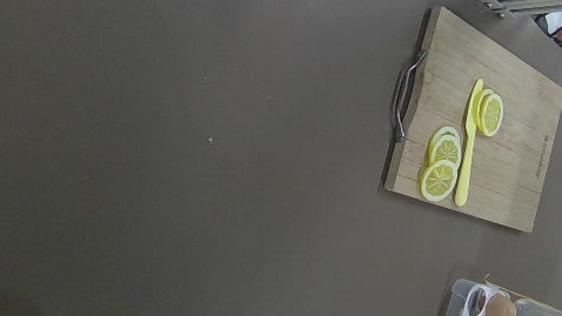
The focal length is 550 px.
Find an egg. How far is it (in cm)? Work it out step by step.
Location: (500, 309)
Edge pixels: (486, 308), (515, 308)
Size in pixels = 515 - 486 = 29 px
Actual size: about 4.1 cm
Depth = focal length * actual size / size in pixels = 550 * 4.1 / 29 = 77.8 cm
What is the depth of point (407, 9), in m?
0.661
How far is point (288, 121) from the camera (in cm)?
57.0
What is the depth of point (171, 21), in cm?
48.2
